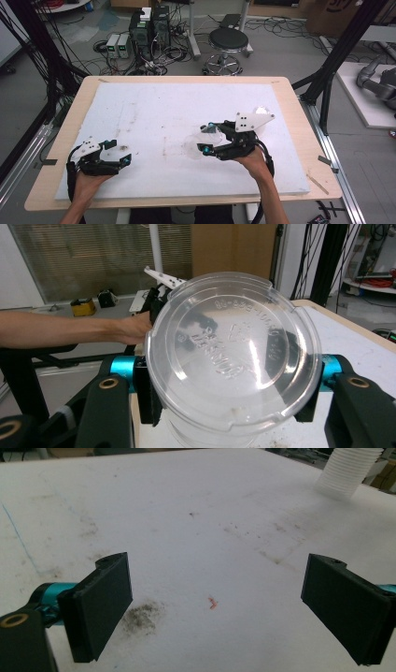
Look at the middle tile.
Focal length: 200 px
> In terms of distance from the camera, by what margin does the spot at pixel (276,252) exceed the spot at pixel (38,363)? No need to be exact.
Roughly 1 ft
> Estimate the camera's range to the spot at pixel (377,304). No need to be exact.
Roughly 7 ft
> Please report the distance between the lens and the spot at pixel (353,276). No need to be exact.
Roughly 8 ft
